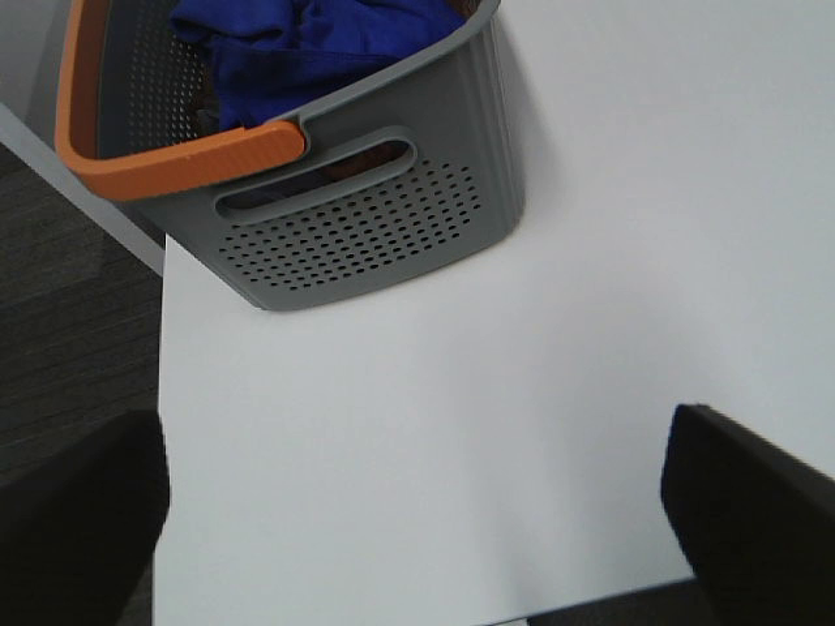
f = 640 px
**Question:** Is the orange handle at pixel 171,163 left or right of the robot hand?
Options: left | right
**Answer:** left

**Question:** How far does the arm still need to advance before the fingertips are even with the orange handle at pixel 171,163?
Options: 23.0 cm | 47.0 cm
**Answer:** 23.0 cm

